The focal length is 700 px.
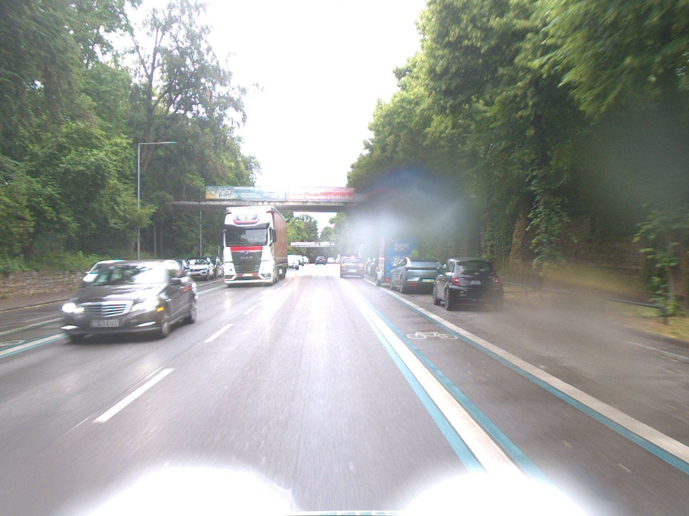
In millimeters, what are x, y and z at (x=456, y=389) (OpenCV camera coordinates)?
(1304, 1458, 8095)

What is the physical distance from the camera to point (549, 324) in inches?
652

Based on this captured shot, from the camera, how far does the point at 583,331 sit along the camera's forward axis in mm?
14900

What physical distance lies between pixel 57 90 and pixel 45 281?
937 cm

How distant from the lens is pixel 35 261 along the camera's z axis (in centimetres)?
3071

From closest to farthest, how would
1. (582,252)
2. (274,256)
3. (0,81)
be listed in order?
(0,81)
(582,252)
(274,256)

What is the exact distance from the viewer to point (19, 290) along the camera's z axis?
26.8m

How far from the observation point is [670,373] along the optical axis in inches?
380

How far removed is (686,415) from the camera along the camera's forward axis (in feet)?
22.9

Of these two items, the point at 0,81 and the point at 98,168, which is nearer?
the point at 0,81

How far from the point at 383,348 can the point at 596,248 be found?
22216mm

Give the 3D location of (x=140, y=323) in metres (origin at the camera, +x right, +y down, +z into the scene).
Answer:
(-3.82, 1.17, 13.02)

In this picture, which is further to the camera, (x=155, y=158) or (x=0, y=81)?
(x=155, y=158)

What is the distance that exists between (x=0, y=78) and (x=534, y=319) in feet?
47.3

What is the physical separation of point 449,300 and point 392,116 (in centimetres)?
1225

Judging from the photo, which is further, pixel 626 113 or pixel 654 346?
pixel 626 113

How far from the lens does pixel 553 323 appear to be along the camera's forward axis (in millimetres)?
16688

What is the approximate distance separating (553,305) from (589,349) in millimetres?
7380

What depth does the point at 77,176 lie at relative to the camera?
29.9m

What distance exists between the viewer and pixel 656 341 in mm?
12397

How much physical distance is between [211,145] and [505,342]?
35640mm

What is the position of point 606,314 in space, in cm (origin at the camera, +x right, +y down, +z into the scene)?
(595, 124, 1587)

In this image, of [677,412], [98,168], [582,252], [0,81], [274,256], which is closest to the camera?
[677,412]
